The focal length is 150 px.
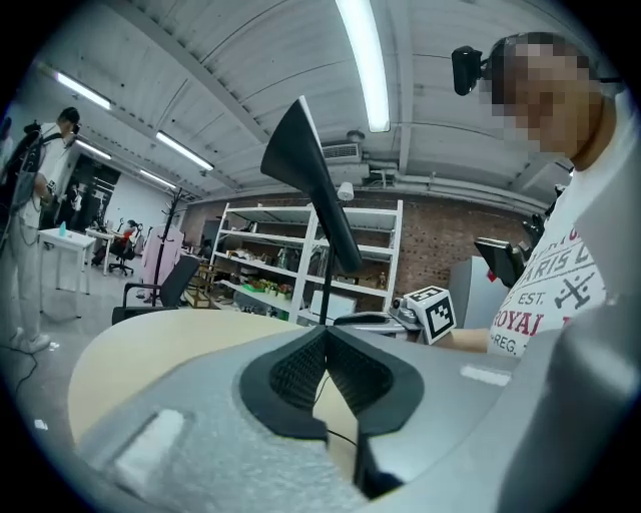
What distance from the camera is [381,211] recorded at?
5.098ft

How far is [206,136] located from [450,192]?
398.6 cm

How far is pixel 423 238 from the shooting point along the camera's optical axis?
1874 millimetres

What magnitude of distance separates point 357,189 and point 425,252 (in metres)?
1.400

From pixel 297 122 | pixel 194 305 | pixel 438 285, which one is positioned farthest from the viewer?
pixel 194 305

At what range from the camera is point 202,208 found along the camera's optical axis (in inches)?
171.38

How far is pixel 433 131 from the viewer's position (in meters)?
1.214

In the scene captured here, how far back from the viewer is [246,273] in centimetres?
247.9

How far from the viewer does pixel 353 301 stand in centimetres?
149.2

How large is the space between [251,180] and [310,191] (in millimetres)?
3963

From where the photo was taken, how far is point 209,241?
3137mm

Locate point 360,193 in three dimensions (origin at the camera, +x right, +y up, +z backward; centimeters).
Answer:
(64.8, 101.2, -236.0)

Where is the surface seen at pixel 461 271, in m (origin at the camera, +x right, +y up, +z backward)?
(1.579, -0.186, -1.330)

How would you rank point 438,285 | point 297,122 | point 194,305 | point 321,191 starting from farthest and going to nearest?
1. point 194,305
2. point 438,285
3. point 321,191
4. point 297,122

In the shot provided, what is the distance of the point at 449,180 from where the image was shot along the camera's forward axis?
1477 millimetres

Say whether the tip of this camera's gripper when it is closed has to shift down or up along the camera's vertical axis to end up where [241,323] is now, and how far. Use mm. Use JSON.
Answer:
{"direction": "down", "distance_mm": 327}

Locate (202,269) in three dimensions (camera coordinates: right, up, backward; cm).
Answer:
(-206.4, -25.2, -223.0)

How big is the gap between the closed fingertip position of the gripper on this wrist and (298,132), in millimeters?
235

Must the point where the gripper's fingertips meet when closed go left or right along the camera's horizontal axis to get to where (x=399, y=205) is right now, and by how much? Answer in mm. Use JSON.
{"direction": "right", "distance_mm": 823}

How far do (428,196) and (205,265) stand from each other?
12.587ft

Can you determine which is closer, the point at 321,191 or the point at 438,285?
the point at 321,191

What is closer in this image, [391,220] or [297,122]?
[297,122]

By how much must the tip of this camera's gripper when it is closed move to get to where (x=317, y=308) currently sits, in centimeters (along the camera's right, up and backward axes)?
(-4.2, -53.8, -149.6)

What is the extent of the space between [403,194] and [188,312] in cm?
274.7

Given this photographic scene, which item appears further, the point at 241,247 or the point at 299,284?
the point at 241,247

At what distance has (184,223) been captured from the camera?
480.7 cm

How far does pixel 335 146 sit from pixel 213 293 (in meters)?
3.051
